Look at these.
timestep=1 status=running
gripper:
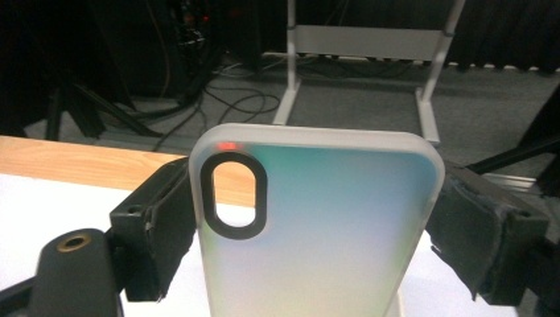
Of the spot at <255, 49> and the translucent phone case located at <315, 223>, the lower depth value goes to the translucent phone case located at <315, 223>.
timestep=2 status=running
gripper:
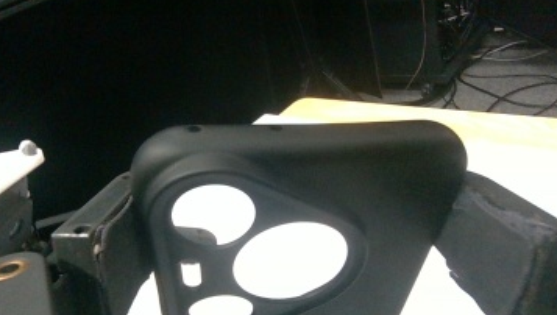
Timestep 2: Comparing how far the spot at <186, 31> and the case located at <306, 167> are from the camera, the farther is the spot at <186, 31>.
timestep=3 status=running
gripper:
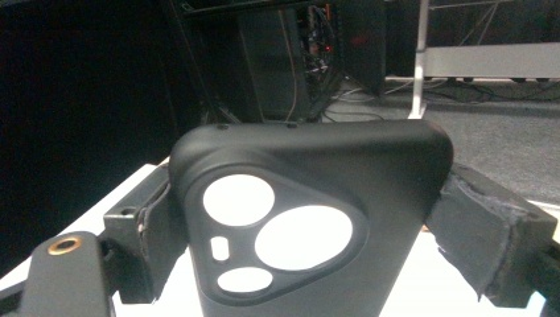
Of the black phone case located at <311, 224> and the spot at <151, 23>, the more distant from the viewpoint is the spot at <151, 23>.
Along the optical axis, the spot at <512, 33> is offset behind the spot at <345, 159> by 4 ft.
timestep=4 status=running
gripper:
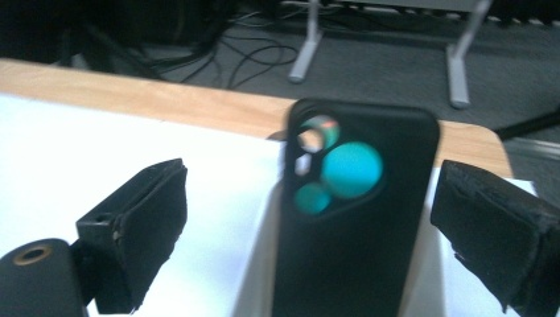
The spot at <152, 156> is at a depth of 1 ft.
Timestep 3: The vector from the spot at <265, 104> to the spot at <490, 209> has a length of 5 ft.
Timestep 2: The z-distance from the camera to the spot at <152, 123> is 4 ft.
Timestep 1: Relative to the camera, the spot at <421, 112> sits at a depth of 5 ft.
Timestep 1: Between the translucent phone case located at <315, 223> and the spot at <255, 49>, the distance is 5 ft.
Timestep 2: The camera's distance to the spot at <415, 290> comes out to 1 ft.
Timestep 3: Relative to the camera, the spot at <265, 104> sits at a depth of 5 ft.
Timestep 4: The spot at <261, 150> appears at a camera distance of 1 ft.
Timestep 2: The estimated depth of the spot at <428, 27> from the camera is 5 ft.
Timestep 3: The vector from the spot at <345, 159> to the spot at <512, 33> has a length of 6 ft.
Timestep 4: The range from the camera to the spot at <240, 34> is 6 ft.
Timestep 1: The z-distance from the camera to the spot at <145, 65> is 5 ft.
